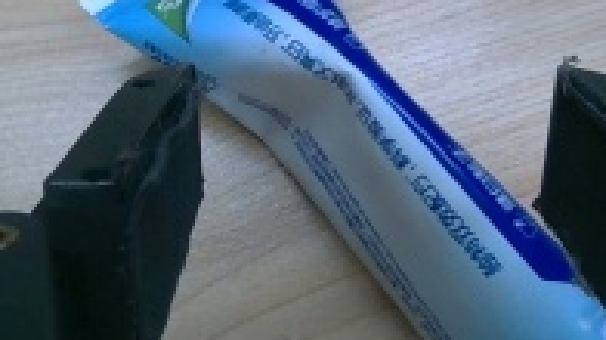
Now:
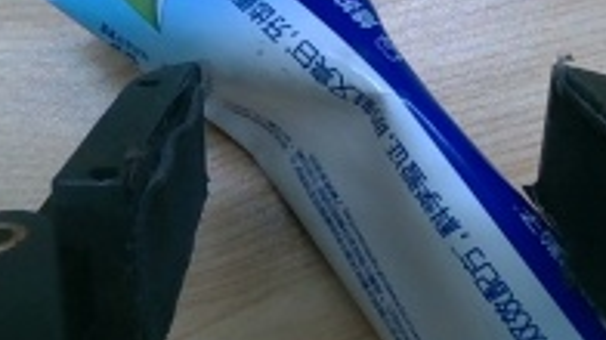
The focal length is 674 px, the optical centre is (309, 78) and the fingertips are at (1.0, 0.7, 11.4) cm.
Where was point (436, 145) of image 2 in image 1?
[401, 118]
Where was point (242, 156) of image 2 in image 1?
[254, 140]
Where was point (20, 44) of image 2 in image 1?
[78, 68]
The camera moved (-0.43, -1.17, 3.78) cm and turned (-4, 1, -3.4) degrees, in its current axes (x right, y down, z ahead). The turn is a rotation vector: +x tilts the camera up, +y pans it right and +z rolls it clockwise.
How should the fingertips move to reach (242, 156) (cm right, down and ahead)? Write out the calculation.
In image 1: (254, 140)
Lens distortion: small
Without the rotation = (254, 140) rotated by (4, -1, 3.4) degrees = (240, 89)
Disparity in y = 89 - 156 = -67 px
Pixels from centre = 89 - 78 = 11 px
Depth = (focal length * move down - pixels from centre * move ahead) / disparity = (674 * (-1.17) - 11 * 3.78) / (-67) = (-788.58 - 41.58) / (-67) = -830.16 / (-67) = 12.4 cm
Right of the camera = (x - centre x) * depth / focal length = (242 - 309) * 12.4 / 674 = -1.2 cm
Down from the camera = (y - centre y) * depth / focal length = (156 - 78) * 12.4 / 674 = 1.4 cm
Offset = (right, down, depth) - fingertips = (-1.2, 1.4, 12.4) - (1.0, 0.7, 11.4) = (-2.2, 0.7, 1.0) cm
Between the fingers? maybe
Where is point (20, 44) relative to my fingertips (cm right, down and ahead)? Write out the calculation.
In image 1: (78, 68)
Lens distortion: small
Without the rotation = (78, 68) rotated by (4, -1, 3.4) degrees = (66, 6)
Disparity in x = 66 - 20 = 46 px
Pixels from centre = 66 - 309 = -243 px
Depth = (focal length * move right - pixels from centre * move ahead) / disparity = (674 * (-0.43) - (-243) * 3.78) / 46 = (-289.82 - (-918.54)) / 46 = 628.72 / 46 = 13.7 cm
Right of the camera = (x - centre x) * depth / focal length = (20 - 309) * 13.7 / 674 = -5.9 cm
Down from the camera = (y - centre y) * depth / focal length = (44 - 78) * 13.7 / 674 = -0.7 cm
Offset = (right, down, depth) - fingertips = (-5.9, -0.7, 13.7) - (1.0, 0.7, 11.4) = (-6.9, -1.4, 2.3) cm
Between the fingers? no
